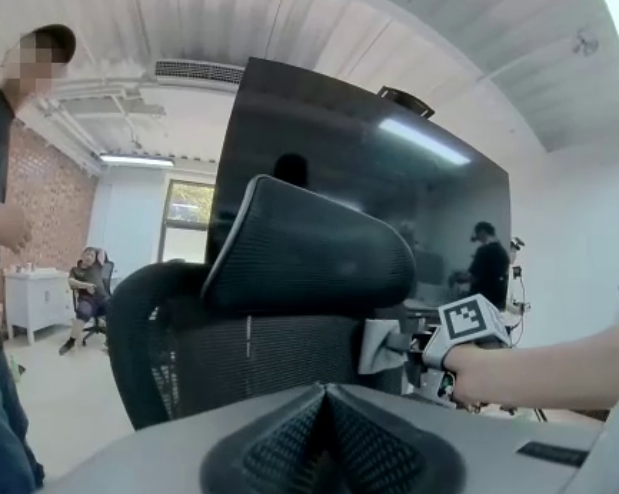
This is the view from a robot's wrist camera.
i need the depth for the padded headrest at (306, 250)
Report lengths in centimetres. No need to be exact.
The padded headrest at (306, 250) sits about 37 centimetres away.
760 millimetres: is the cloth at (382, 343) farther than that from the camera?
No.
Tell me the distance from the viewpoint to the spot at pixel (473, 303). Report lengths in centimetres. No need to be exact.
Depth: 25 centimetres.
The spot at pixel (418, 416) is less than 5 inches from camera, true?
Yes.
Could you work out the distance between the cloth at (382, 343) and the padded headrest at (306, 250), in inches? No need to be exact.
The distance is about 9 inches.
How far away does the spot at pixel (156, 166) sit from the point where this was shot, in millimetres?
3206 millimetres.
